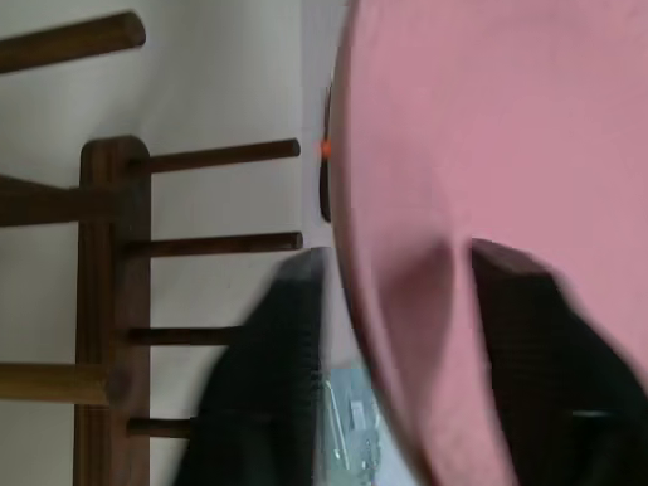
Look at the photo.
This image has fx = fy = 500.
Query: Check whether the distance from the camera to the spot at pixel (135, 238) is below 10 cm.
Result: no
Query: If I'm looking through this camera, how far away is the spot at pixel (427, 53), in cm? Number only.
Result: 10.5
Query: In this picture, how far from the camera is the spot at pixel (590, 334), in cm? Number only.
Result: 6.9
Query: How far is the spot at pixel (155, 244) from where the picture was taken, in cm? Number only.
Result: 19.6
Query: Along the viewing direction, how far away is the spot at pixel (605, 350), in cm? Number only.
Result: 6.7
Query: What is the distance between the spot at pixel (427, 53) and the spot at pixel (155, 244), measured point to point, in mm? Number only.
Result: 133
